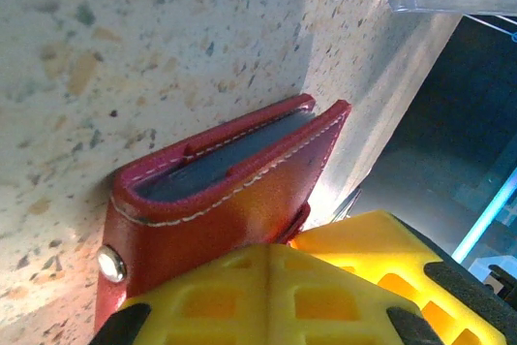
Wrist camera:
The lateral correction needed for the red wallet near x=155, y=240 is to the left.
